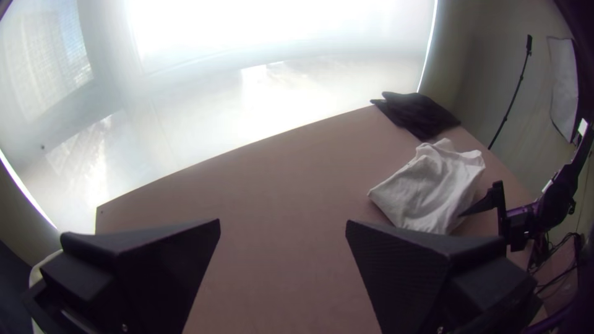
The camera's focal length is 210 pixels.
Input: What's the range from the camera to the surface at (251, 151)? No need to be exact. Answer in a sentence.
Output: I'd estimate 0.52 m.
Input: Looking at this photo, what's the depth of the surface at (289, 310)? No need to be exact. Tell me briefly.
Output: Around 0.27 m.
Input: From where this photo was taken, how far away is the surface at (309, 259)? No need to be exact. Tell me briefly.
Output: Around 0.33 m.
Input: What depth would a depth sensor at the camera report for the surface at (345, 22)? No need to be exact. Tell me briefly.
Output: Estimated at 0.55 m.
